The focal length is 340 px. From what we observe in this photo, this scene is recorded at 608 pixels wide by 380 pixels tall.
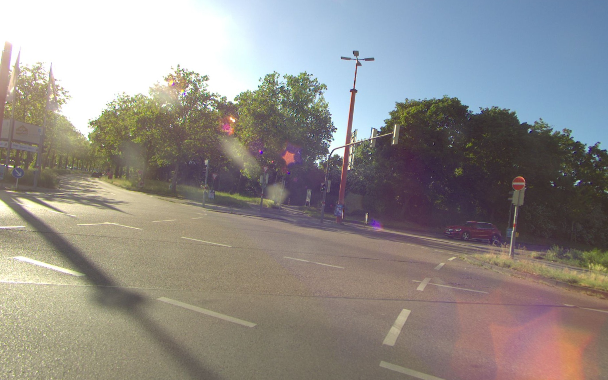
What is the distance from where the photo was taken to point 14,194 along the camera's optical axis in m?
16.4

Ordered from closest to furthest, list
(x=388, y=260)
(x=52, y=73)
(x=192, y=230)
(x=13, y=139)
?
(x=388, y=260), (x=192, y=230), (x=13, y=139), (x=52, y=73)

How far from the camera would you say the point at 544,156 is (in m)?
32.1

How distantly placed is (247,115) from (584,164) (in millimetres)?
41974

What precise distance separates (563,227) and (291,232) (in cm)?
4104

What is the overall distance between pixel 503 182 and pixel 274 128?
2623cm

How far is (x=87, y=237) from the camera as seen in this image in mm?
7446

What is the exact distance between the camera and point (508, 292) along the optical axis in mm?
7089

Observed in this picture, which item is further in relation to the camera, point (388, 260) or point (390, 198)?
point (390, 198)

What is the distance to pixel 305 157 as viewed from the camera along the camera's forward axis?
4818cm

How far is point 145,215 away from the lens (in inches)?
543

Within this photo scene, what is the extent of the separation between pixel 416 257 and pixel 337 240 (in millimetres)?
3419

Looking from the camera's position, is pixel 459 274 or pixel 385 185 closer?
pixel 459 274

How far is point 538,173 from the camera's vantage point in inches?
1261

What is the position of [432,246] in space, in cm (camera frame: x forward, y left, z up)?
(1597, -606, -260)

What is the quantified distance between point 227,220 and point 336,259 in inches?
375

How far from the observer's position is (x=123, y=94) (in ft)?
209

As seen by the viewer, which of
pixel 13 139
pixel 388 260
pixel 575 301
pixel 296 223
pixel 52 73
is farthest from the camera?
pixel 52 73

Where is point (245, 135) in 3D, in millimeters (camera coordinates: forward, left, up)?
(46284, 7763, 6999)

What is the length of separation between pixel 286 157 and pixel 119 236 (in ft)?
121

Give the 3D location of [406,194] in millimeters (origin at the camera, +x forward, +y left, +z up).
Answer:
(33237, -10031, -382)

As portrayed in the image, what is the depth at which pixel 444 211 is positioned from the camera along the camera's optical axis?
38646 millimetres

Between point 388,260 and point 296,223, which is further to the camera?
point 296,223
